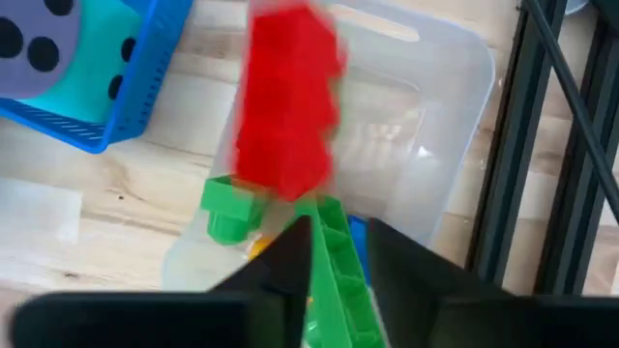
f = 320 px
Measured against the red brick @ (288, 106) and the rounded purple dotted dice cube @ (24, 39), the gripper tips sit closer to the red brick.
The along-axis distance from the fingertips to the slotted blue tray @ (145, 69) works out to fourteen centimetres.
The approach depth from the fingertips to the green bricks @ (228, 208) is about eight centimetres.
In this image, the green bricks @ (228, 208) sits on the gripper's left.
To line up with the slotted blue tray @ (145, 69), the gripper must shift left.
